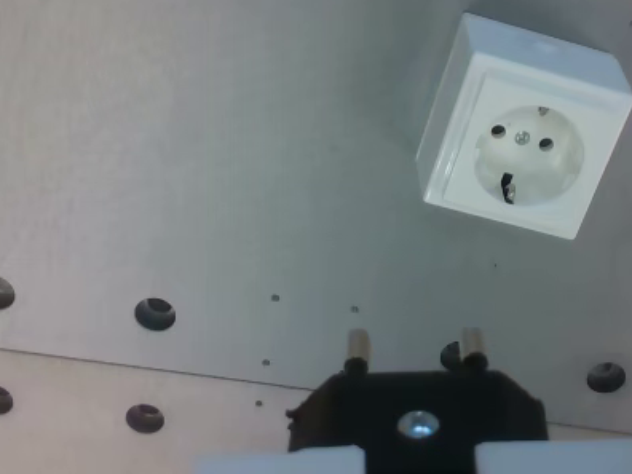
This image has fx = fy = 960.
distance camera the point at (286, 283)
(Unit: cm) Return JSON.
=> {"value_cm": 41.9}
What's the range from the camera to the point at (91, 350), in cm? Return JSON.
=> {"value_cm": 44.1}
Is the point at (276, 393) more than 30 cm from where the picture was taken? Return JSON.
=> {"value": true}
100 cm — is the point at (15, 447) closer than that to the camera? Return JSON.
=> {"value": true}
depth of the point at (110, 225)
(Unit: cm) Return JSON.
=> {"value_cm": 41.1}
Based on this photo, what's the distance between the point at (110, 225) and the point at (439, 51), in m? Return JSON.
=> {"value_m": 0.155}
